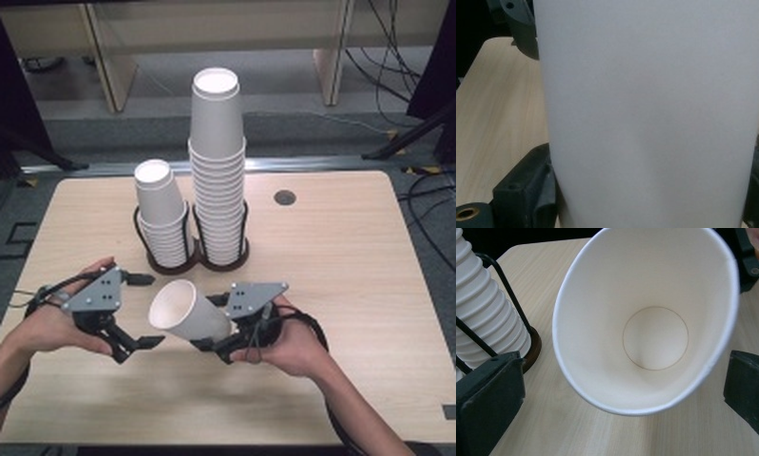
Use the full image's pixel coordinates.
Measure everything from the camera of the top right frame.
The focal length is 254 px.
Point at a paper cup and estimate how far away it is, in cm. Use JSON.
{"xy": [651, 135], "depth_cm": 5.7}
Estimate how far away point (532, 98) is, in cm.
27.9
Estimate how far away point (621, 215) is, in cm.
6.4
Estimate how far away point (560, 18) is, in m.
0.054
